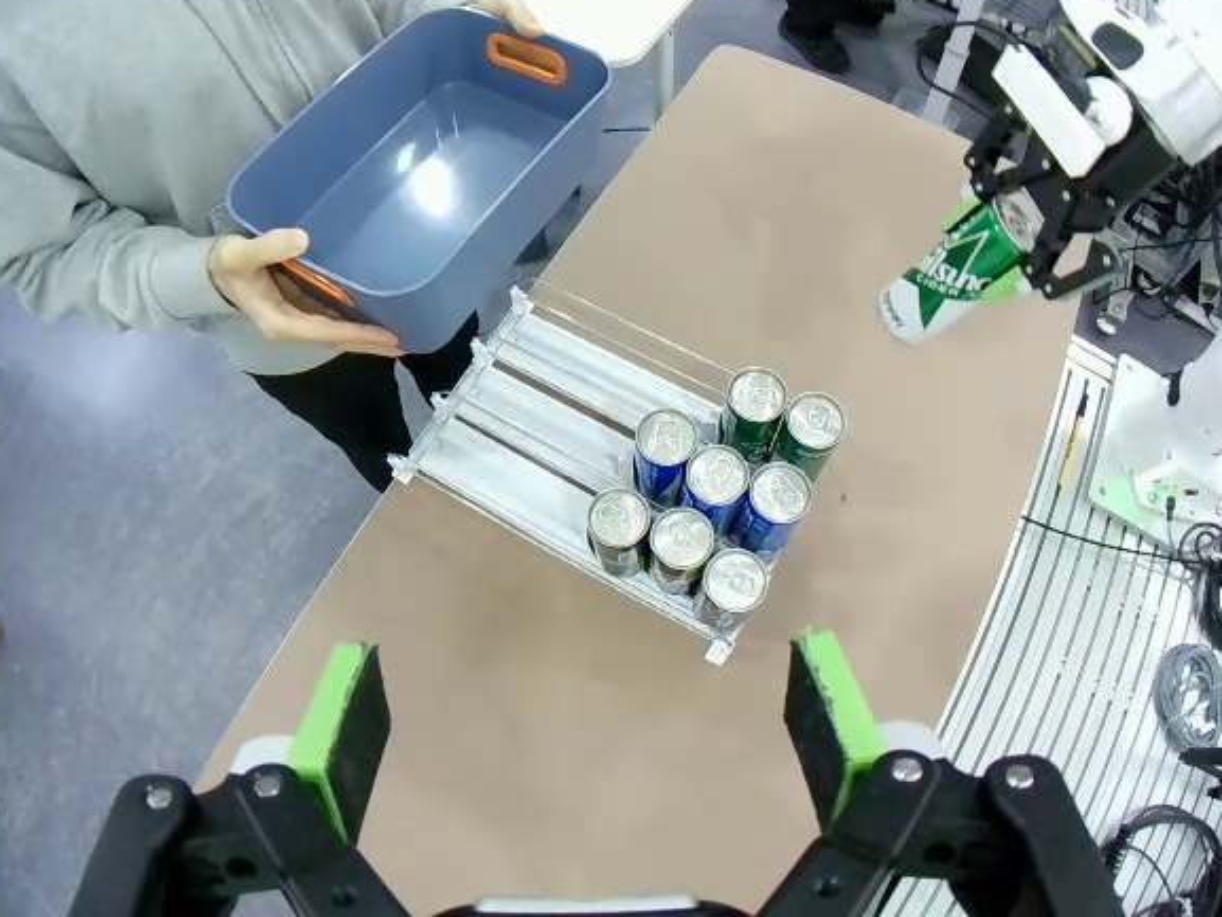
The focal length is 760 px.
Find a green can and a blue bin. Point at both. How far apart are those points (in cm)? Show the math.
Green can: pixel (812, 424), depth ≈ 61.6 cm
Blue bin: pixel (445, 149), depth ≈ 64.8 cm
Difference across the image ≈ 39.8 cm
Depth difference = 64.8 - 61.6 = 3.2 cm
Total distance = √(difference across the image² + depth difference²) = √(39.8² + 3.2²) = 39.9 cm
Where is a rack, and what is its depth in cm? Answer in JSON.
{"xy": [530, 435], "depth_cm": 77.7}
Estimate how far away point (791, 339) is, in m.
0.811
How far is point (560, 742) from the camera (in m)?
0.657
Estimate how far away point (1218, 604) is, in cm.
74.1
